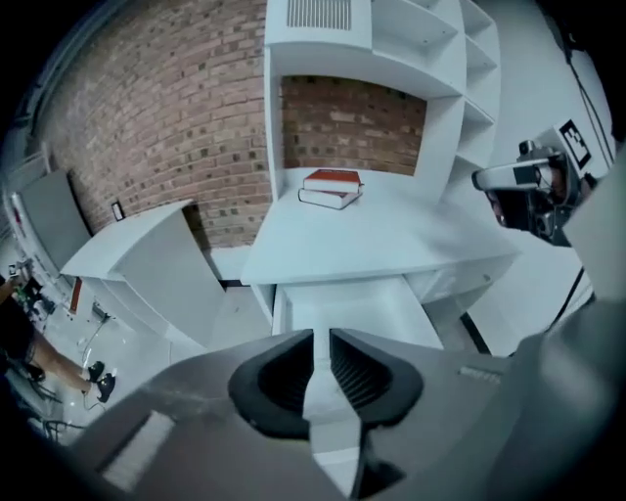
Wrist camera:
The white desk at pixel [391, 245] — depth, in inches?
11.9
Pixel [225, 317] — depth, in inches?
35.1
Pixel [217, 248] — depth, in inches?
36.1
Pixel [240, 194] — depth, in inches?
28.6
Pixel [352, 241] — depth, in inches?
12.2
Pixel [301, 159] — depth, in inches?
25.7
